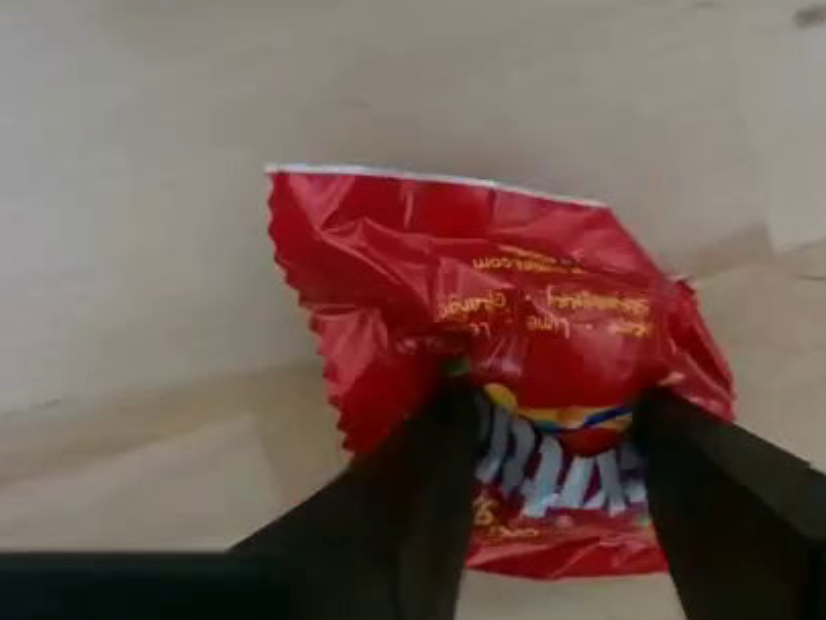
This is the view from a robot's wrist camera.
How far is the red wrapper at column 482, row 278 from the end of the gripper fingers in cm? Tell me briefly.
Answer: Right now, the red wrapper at column 482, row 278 is 3.4 cm from the gripper tips.
